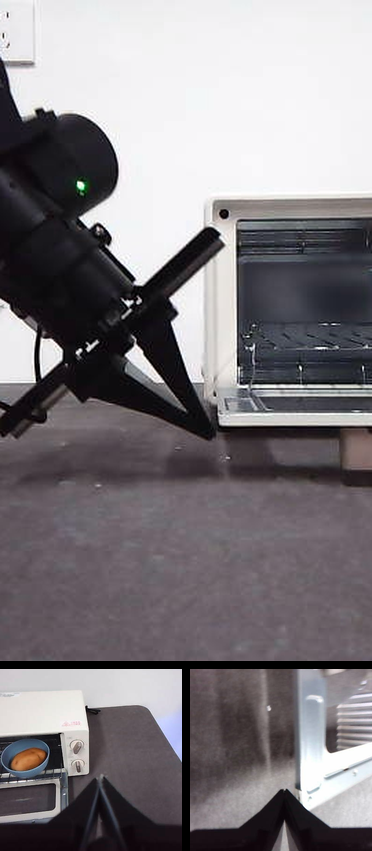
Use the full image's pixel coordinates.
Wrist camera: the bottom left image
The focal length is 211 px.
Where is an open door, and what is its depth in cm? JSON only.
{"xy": [8, 801], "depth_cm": 59.6}
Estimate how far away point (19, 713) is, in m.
0.568
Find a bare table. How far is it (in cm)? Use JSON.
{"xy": [135, 761], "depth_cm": 73.7}
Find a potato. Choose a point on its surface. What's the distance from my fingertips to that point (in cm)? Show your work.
Where the fingertips would meet: at (101, 782), depth: about 13.4 cm
Potato: at (29, 759), depth: about 55.9 cm
Ahead = object depth - fingertip depth = 55.9 - 13.4 = 42.5 cm
Right of the fingertips: about -18.9 cm
Down from the fingertips: about 2.0 cm
Distance = sqrt(ahead^2 + right^2 + down^2) = sqrt(42.5^2 + (-18.9)^2 + 2.0^2) = 46.6 cm
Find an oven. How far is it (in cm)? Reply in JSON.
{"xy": [18, 714], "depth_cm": 56.3}
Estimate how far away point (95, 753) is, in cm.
75.8
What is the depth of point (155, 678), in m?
0.934
